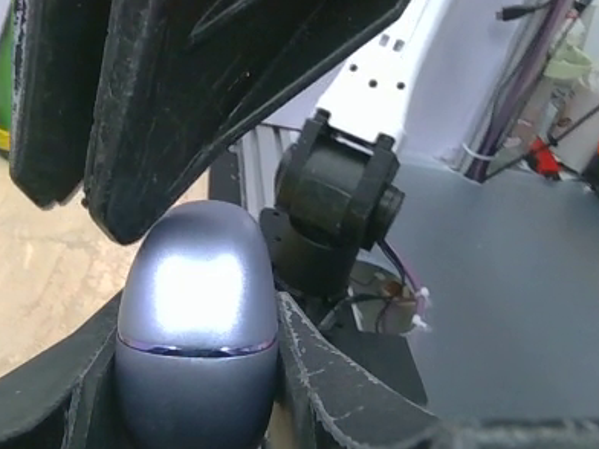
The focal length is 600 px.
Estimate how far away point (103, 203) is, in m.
0.10
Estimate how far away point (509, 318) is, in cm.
52.8
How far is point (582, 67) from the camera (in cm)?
73.0
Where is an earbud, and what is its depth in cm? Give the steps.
Position in the image: (197, 310)
Opposite edges: (118, 337), (275, 337)
Size in pixels = 275 - 118 = 157 px
True size ≈ 2.6 cm
Distance from the camera = focal length · true size / size in pixels = 600 · 2.6 / 157 = 9.9 cm
